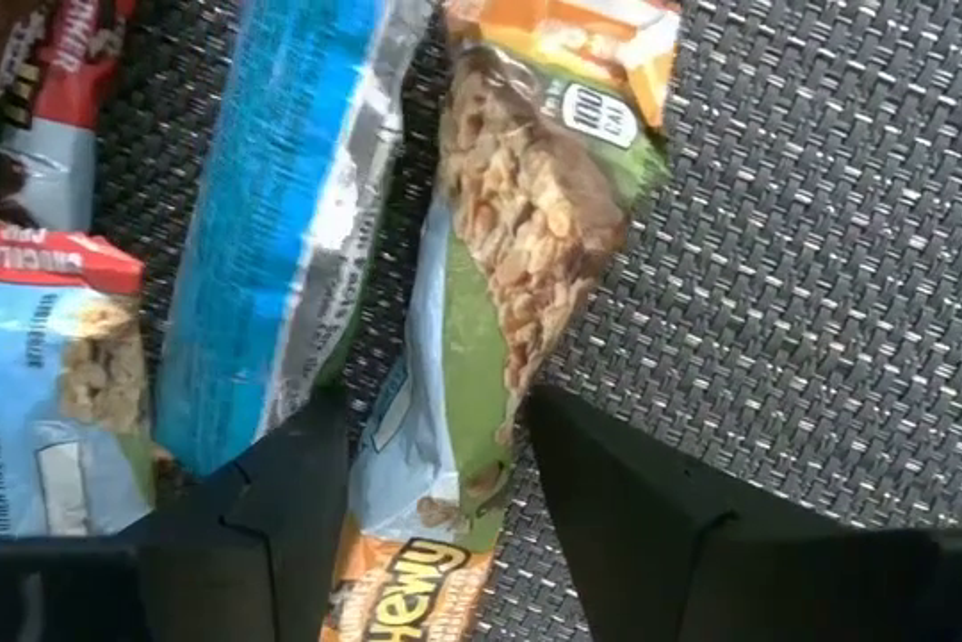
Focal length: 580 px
- end effector line-up move for the blue bar at (287, 197): Left 26 millimeters, then up 43 millimeters
- camera depth of the orange-and-green bar at (519, 232): 80 millimeters
- offset from gripper axis to the orange-and-green bar at (519, 232): Right 6 millimeters, then up 39 millimeters
